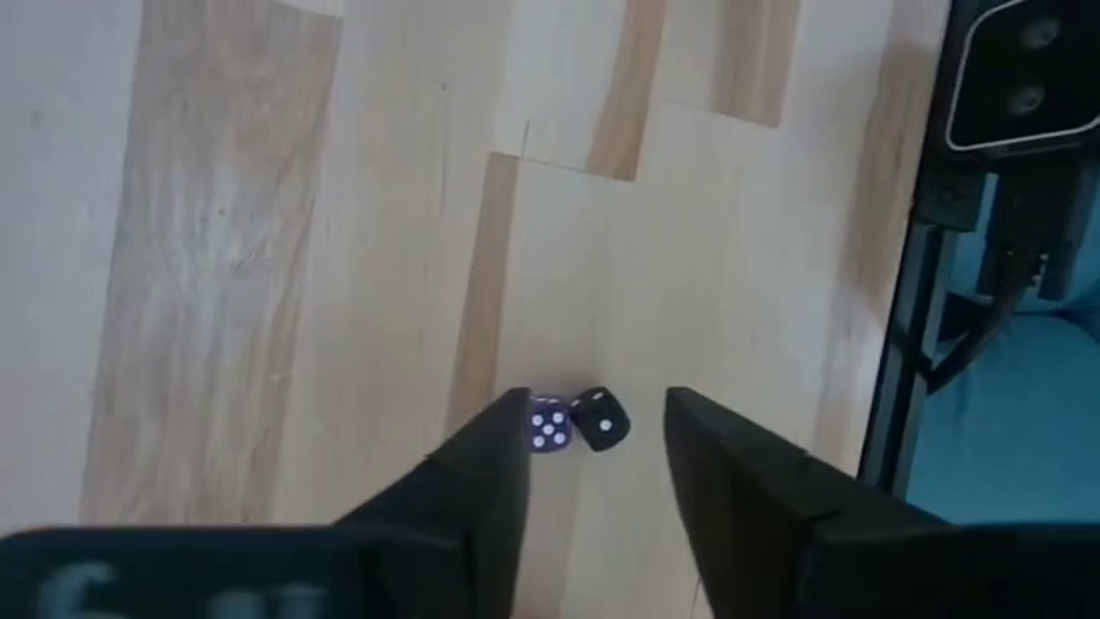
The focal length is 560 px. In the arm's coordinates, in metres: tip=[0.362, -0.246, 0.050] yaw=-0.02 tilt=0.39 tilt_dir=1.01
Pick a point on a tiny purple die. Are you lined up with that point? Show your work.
Tiny purple die: at (552, 427)
Spot straight below the gripper: (549, 376)
Offset right in the image ≈ -0.002 m
Offset up in the image ≈ -0.013 m
Image right, in the arm's axes = (cos(yaw), sin(yaw)) = (cos(-0.02), sin(-0.02)) = (1.000, -0.020)
Image up, in the arm's axes = (-sin(yaw), cos(yaw)) = (0.020, 1.000)
Move = offset right × image right + offset up × image up = -0.002 × (1.000, -0.020) + (-0.013) × (0.020, 1.000) = (-0.002, -0.013) m
Goal = tip + move = (0.362, -0.246) + (-0.002, -0.013) = (0.360, -0.259) m
Length of the move = √((-0.002)² + (-0.013)²) = 0.013 m
Lined up (within 0.02 m)? 0.013 < 0.02, so yes
